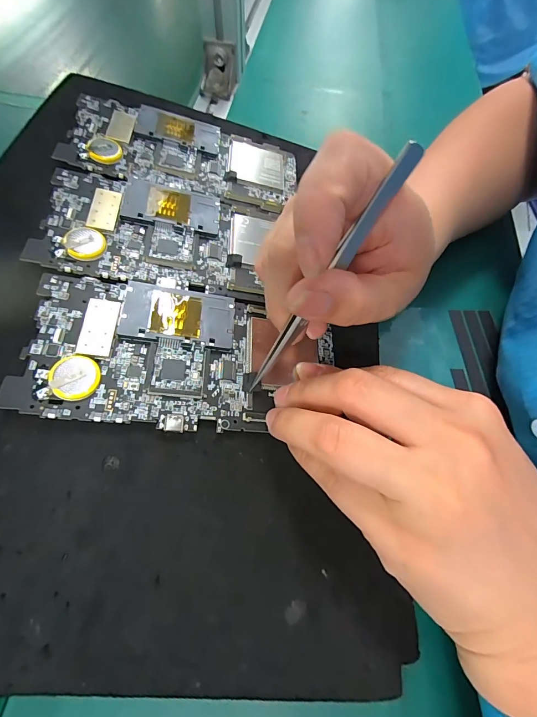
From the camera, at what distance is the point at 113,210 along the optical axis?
0.194m

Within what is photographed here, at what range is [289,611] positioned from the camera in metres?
0.148

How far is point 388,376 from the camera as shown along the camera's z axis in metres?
0.158

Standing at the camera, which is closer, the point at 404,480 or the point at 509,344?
the point at 404,480

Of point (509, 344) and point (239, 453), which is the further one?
point (509, 344)

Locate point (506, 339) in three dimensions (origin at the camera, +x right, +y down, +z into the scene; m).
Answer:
(0.163, -0.014, 0.235)

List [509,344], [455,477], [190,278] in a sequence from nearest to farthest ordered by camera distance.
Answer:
[455,477] → [190,278] → [509,344]

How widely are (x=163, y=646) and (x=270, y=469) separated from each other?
0.247 feet

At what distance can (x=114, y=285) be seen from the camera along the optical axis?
0.179 meters

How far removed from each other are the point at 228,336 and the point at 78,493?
0.096 meters

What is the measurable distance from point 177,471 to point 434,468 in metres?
0.107

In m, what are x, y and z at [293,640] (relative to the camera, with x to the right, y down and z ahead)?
(0.010, 0.112, 0.145)

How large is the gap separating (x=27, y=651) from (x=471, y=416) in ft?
0.578

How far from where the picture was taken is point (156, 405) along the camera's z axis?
0.163m

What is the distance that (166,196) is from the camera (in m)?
0.209

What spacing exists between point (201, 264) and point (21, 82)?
3.414 ft

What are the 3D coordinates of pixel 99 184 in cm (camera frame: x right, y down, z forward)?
(-10.1, -10.5, 20.1)

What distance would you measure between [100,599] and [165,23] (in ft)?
3.786

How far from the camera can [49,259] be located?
0.573ft

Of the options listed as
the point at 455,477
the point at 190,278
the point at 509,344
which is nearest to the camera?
the point at 455,477

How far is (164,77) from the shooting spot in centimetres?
91.8

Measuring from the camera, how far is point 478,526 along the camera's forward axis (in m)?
0.116
